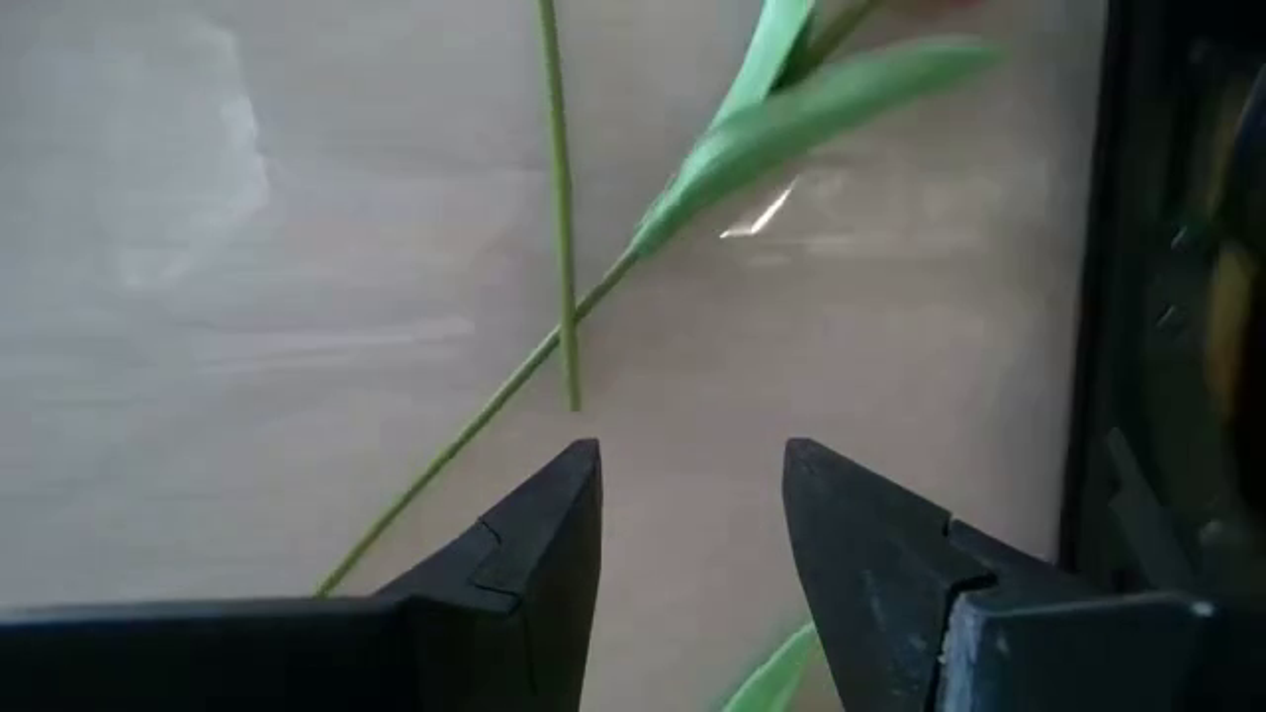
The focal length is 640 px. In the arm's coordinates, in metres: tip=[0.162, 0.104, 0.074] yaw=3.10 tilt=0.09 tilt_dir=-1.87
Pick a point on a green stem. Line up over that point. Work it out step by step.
Green stem: at (626, 260)
Where the gripper would land: (674, 338)
Gap right in the picture ≈ -0.015 m
Gap up in the picture ≈ 0.023 m
Picture right, in the arm's axes = (cos(yaw), sin(yaw)) = (cos(3.10), sin(3.10)) = (-0.999, 0.042)
Picture up, in the arm's axes = (-sin(yaw), cos(yaw)) = (-0.042, -0.999)
Move = gap right * picture right + gap up * picture up = -0.015 * (-0.999, 0.042) + 0.023 * (-0.042, -0.999) = (0.014, -0.024) m
Goal = tip + move = (0.162, 0.104) + (0.014, -0.024) = (0.176, 0.080) m
Distance to move = sqrt(0.014^2 + (-0.024)^2) = 0.028 m
Lined up before moving (within 0.02 m)? 0.028 >= 0.02, so no
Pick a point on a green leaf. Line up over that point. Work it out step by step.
Green leaf: at (891, 76)
Where the gripper would land: (674, 338)
Gap right in the picture ≈ 0.057 m
Gap up in the picture ≈ 0.073 m
Picture right, in the arm's axes = (cos(yaw), sin(yaw)) = (cos(3.10), sin(3.10)) = (-0.999, 0.042)
Picture up, in the arm's axes = (-sin(yaw), cos(yaw)) = (-0.042, -0.999)
Move = gap right * picture right + gap up * picture up = 0.057 * (-0.999, 0.042) + 0.073 * (-0.042, -0.999) = (-0.060, -0.071) m
Goal = tip + move = (0.162, 0.104) + (-0.060, -0.071) = (0.102, 0.033) m
Distance to move = sqrt((-0.060)^2 + (-0.071)^2) = 0.093 m
Lined up before moving (within 0.02 m)? 0.093 >= 0.02, so no
